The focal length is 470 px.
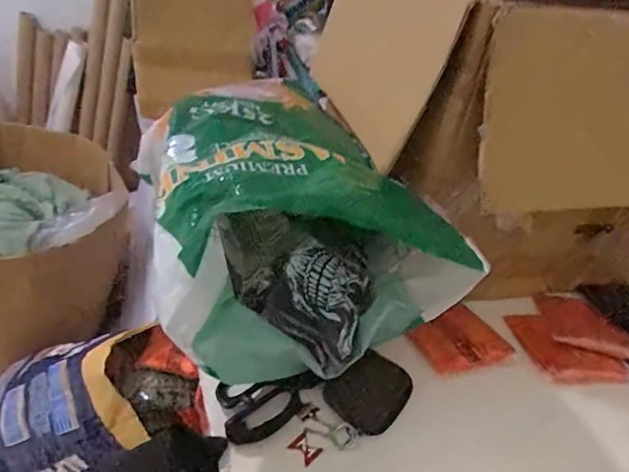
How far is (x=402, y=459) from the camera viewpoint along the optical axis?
625 millimetres

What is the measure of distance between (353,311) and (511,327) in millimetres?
271

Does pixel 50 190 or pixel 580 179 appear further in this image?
pixel 50 190

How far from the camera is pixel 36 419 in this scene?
0.864 metres

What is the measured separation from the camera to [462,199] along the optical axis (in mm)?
605

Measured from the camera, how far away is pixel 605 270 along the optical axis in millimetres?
794

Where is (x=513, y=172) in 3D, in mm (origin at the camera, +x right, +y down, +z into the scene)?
(253, -81, 612)

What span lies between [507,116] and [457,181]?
3.67 inches

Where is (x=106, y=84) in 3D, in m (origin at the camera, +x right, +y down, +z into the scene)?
(-0.880, -0.640, 1.920)

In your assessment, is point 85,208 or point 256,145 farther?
point 85,208

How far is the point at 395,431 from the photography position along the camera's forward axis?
0.630m

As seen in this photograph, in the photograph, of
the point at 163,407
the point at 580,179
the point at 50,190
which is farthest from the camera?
the point at 50,190

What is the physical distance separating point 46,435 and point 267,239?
66.5 cm

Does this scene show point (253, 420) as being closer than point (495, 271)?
Yes

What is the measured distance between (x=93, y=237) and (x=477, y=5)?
105.7cm

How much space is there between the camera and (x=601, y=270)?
0.791 m

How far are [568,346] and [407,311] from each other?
31.0 centimetres

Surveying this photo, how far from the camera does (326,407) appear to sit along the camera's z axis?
1.833 ft

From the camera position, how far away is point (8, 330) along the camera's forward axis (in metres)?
1.408

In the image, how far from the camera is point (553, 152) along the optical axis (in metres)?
0.608

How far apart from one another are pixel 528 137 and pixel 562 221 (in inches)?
5.57

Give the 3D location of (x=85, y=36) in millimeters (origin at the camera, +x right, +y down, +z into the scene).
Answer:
(-880, -762, 1735)

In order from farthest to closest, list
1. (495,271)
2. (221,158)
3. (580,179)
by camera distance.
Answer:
(495,271) > (580,179) > (221,158)
